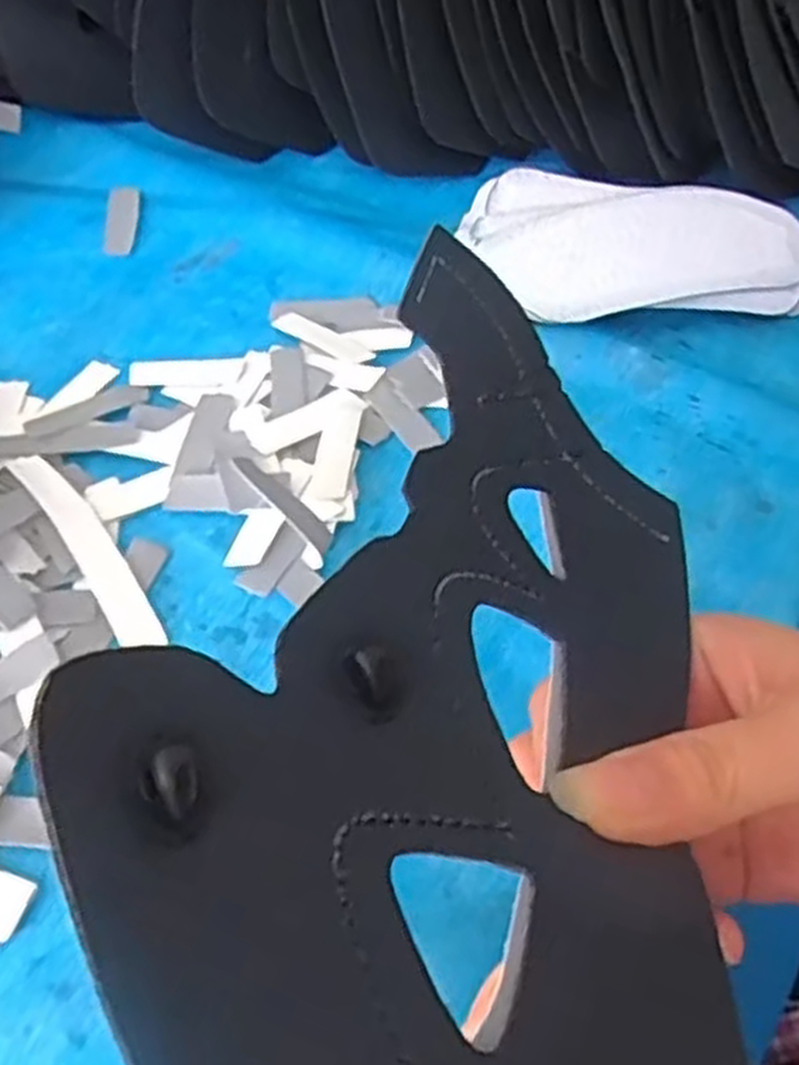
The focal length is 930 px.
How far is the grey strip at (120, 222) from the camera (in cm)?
44.3
